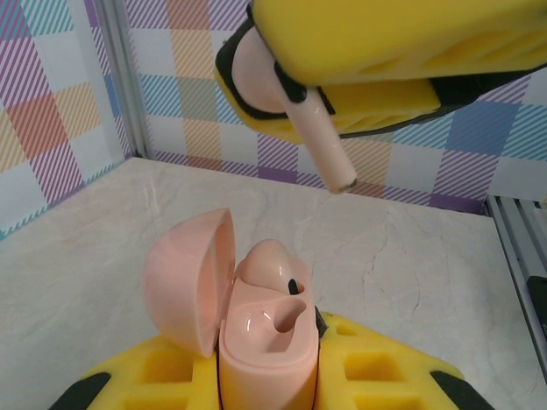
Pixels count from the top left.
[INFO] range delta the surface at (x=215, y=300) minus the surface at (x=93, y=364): -10.6in
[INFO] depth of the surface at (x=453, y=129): 23.0in
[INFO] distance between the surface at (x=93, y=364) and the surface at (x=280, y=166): 19.8in
